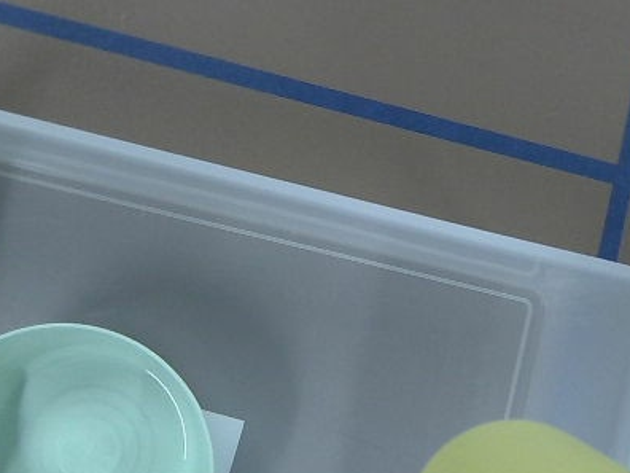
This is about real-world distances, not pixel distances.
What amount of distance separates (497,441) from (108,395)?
21.2cm

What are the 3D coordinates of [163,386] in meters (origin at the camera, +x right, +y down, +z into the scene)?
(-0.070, 0.069, 0.345)

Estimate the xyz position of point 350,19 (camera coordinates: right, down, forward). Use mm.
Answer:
(17, -105, 359)

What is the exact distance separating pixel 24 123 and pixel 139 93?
0.357ft

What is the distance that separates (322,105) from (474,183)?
83 millimetres

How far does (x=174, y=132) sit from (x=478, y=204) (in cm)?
14.9

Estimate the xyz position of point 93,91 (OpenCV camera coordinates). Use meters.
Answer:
(-0.103, -0.067, 0.353)

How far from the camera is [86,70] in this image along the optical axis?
1.158 ft

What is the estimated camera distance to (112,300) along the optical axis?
349 mm

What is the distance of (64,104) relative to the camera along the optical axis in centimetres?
35.2

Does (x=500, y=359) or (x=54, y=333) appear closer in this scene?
(x=54, y=333)

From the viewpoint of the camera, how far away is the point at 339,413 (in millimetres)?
350

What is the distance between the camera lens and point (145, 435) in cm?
34.5

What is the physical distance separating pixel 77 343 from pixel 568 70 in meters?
0.268

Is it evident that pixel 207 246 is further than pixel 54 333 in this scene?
Yes

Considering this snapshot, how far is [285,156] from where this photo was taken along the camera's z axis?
1.166 feet

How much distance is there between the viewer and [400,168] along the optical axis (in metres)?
0.358

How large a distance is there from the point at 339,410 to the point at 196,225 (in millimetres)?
110

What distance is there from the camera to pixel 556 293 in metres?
0.356

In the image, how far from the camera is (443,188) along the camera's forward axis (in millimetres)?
358
